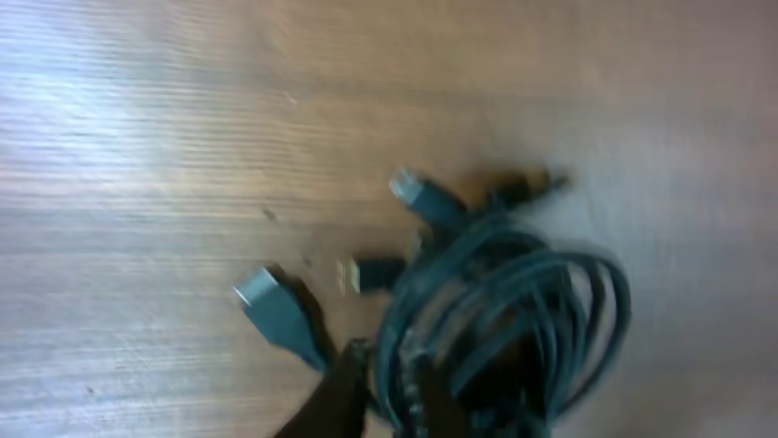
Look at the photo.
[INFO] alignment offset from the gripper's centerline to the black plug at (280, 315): left 4 cm; down 3 cm
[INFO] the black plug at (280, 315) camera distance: 16 cm
